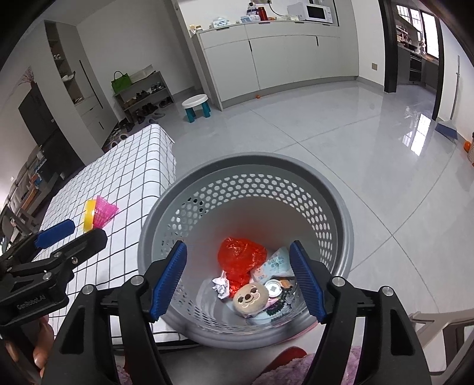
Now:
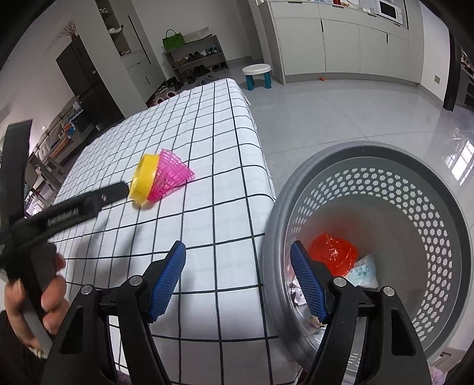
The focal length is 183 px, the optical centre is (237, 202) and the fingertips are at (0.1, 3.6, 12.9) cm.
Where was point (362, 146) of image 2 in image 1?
[227, 158]
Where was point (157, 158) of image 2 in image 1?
[94, 202]
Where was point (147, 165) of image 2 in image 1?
[89, 207]
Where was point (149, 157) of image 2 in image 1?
[90, 202]
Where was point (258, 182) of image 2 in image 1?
[149, 207]
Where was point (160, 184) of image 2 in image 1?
[98, 218]
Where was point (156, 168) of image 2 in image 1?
[94, 209]
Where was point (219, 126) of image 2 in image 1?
[136, 171]
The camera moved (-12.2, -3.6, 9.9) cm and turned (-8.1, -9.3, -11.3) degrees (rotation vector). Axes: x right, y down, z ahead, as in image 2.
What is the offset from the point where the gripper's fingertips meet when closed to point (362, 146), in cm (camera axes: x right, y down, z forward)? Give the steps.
Same point in image 1: (227, 158)
Lens distortion: too large to triangulate
Depth by eye ≈ 17.1 cm
Right of the camera ≈ 14.7 cm
Down from the camera ≈ -6.6 cm
From the fingertips = (right, down, depth) − fingertips = (14.7, -6.6, 17.1) − (0.1, 3.6, 12.9) = (14.6, -10.2, 4.2) cm
Between the fingers? no
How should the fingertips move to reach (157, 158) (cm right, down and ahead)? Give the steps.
Same point in image 1: (94, 202)
Lens distortion: too large to triangulate
Depth by eye ≈ 21.9 cm
Right of the camera ≈ -10.6 cm
Down from the camera ≈ -5.8 cm
From the fingertips = (right, down, depth) − fingertips = (-10.6, -5.8, 21.9) − (0.1, 3.6, 12.9) = (-10.7, -9.4, 9.0) cm
Between the fingers? no
